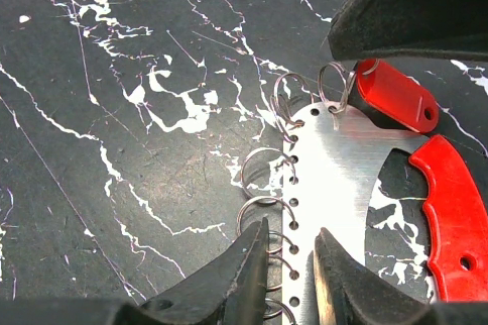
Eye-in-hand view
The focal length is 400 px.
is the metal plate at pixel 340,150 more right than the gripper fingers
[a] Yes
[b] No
a
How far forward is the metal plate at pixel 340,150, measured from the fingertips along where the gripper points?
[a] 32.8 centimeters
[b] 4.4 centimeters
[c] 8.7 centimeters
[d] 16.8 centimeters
b
